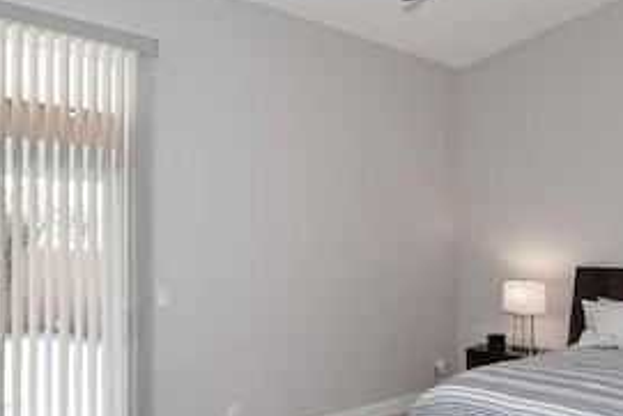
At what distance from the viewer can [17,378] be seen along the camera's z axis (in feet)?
10.6

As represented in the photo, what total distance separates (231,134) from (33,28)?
136cm

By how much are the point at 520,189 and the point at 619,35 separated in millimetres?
1454

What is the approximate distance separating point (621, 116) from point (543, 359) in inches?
85.9

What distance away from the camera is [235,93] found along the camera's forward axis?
171 inches

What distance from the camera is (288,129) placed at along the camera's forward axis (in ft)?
15.2

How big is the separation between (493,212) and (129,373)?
11.7ft

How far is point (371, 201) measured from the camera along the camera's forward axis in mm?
5244

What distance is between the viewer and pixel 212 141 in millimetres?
4183

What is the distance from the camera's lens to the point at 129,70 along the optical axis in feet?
12.5

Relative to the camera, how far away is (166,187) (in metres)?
3.94

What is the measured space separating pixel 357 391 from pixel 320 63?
103 inches

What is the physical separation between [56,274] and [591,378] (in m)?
3.03

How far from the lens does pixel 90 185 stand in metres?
3.57

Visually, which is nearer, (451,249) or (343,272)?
(343,272)

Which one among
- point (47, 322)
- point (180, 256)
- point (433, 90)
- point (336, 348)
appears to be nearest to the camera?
point (47, 322)

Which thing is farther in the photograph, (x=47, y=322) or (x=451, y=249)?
(x=451, y=249)

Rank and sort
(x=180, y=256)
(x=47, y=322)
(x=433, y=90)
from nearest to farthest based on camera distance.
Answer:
(x=47, y=322) → (x=180, y=256) → (x=433, y=90)

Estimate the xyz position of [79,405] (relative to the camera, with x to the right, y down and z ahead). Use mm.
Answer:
(-1270, 1090, 3469)

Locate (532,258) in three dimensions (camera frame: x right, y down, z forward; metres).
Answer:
(1.94, 0.45, 5.51)

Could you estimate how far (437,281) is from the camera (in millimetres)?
5842

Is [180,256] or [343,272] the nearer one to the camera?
[180,256]

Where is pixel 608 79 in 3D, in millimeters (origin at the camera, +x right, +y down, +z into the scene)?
(2405, -1033, 5139)
